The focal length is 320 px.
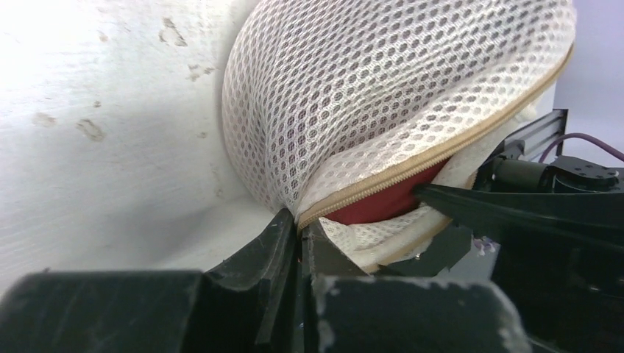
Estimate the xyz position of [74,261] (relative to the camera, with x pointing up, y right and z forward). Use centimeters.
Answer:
(-3.8, -11.2, 15.0)

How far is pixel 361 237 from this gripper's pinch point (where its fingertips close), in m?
0.047

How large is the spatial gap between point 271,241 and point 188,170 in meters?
0.095

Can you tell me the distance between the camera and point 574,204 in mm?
163

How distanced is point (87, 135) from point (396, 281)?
6.23 inches

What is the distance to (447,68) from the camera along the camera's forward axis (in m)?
0.107

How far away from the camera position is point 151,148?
0.161 meters

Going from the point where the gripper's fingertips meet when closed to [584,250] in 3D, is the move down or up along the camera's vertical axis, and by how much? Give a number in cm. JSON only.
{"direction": "down", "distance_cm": 2.0}

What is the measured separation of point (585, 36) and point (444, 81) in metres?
0.633

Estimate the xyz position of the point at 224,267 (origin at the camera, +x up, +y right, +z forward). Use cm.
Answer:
(-2.3, -2.2, 8.3)

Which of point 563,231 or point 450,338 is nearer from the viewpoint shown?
point 450,338

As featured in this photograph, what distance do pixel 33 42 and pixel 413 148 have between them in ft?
0.500

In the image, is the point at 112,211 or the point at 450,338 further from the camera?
the point at 112,211

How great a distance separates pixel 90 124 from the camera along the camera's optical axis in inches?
5.62

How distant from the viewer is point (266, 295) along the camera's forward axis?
63mm

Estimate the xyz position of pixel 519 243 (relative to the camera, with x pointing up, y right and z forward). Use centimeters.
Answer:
(-3.9, 13.0, 19.5)

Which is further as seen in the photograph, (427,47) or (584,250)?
(584,250)

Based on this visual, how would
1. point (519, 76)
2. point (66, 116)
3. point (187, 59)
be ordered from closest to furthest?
1. point (519, 76)
2. point (66, 116)
3. point (187, 59)

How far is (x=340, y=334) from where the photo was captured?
30mm

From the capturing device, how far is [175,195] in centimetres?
17.3

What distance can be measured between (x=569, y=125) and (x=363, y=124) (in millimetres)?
683

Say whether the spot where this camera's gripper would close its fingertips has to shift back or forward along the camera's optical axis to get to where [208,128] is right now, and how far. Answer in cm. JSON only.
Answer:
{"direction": "forward", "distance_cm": 2.8}

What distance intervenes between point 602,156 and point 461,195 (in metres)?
0.593

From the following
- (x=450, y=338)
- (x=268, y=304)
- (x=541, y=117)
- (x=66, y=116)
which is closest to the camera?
(x=450, y=338)

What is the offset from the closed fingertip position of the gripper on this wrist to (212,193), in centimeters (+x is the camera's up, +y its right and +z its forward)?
(1.0, -5.2, 3.7)

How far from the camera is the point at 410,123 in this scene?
0.107m

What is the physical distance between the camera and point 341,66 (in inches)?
4.51
